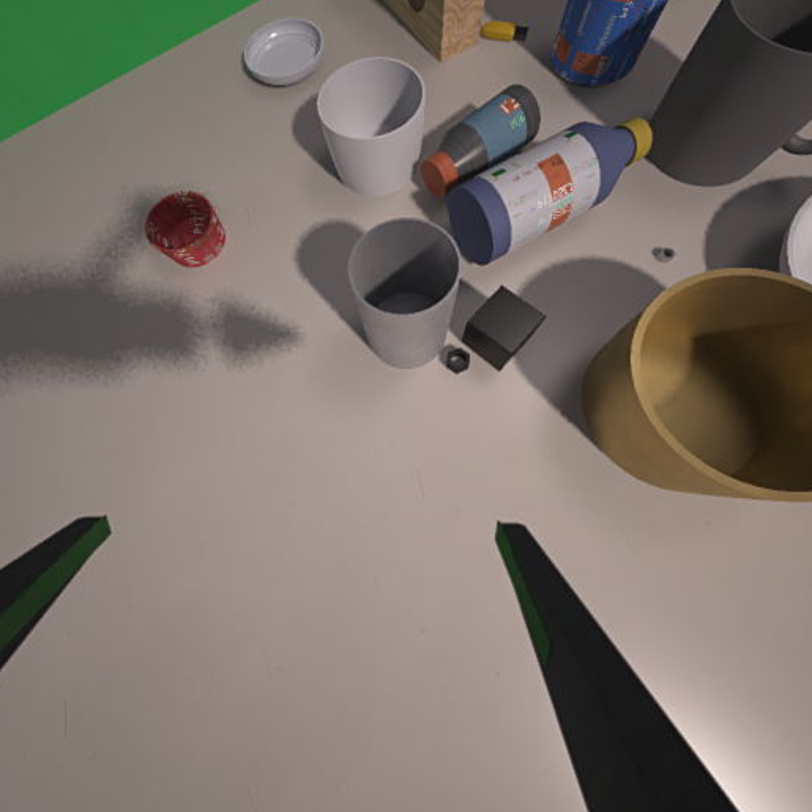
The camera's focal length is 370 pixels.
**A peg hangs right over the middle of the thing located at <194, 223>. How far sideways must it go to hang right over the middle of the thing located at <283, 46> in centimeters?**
22.0

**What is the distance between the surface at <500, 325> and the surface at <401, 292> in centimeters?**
8.3

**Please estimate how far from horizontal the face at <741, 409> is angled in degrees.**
0

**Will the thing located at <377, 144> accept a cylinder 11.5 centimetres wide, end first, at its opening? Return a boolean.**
false

